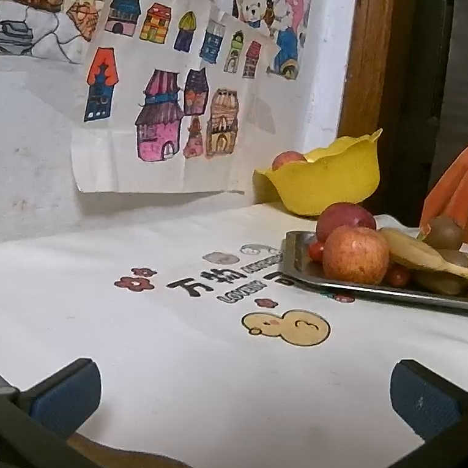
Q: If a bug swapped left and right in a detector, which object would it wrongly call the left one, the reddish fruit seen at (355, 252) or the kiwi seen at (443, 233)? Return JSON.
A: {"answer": "the kiwi"}
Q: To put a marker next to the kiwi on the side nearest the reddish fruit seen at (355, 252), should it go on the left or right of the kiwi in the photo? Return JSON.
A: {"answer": "left"}
